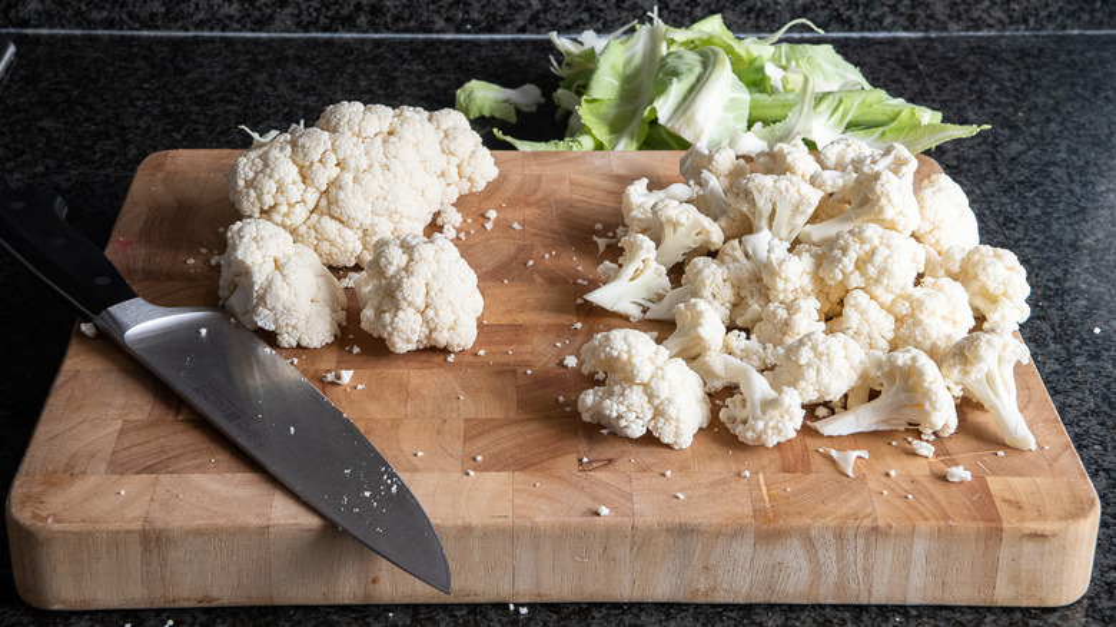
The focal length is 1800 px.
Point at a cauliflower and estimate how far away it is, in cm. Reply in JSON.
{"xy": [359, 176], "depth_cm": 96.1}
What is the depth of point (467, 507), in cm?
81.8
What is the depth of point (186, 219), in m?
1.013
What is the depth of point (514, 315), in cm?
94.0
